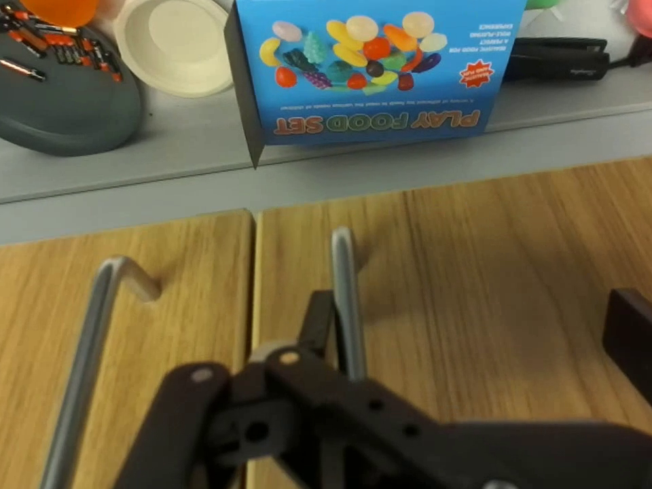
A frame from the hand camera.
The picture puts point (11, 384) at a depth of 18.3 centimetres.
Measured in 3D, the distance from point (316, 111) to point (87, 77) is 34.4 centimetres.
The estimated depth of point (89, 109) from the camera is 74.3 centimetres.
